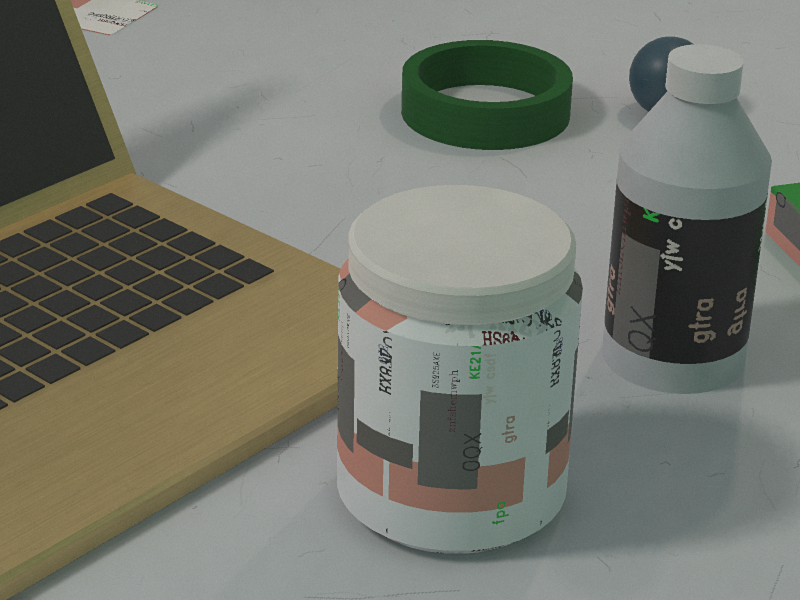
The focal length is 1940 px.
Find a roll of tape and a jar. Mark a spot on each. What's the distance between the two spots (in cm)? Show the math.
Roll of tape: pixel (486, 117), depth ≈ 101.2 cm
Jar: pixel (456, 367), depth ≈ 67.3 cm
Difference across the image ≈ 12.2 cm
Depth difference = 101.2 − 67.3 = 33.9 cm
Distance = √(difference across the image² + depth difference²) = √(12.2² + 33.9²) = 36.0 cm
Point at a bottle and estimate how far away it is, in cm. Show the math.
Pixel: (687, 231)
Opposite edges: (666, 392), (709, 45)
Size in pixels = √((709 − 666)² + (392 − 45)²) = 350 px
True size ≈ 14.7 cm
Depth = focal length × true size / size in pixels = 1940 × 14.7 / 350 = 81.5 cm
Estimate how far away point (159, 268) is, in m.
0.88
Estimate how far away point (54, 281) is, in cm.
86.7
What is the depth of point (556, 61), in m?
1.06
